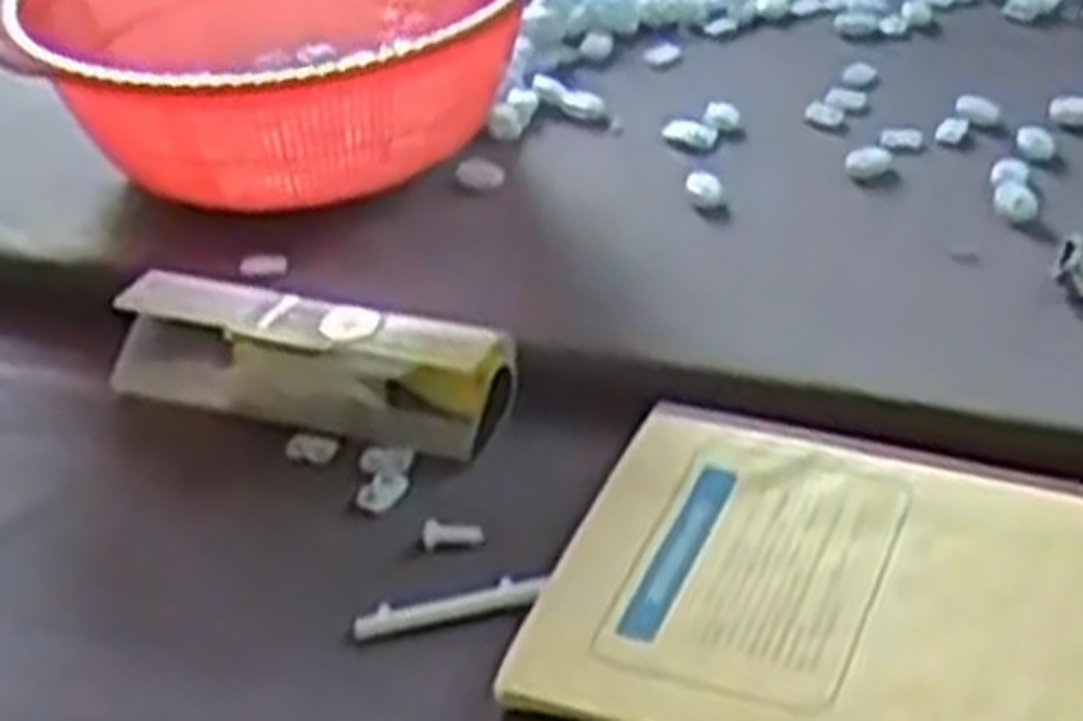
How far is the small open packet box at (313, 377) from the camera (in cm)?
62.1
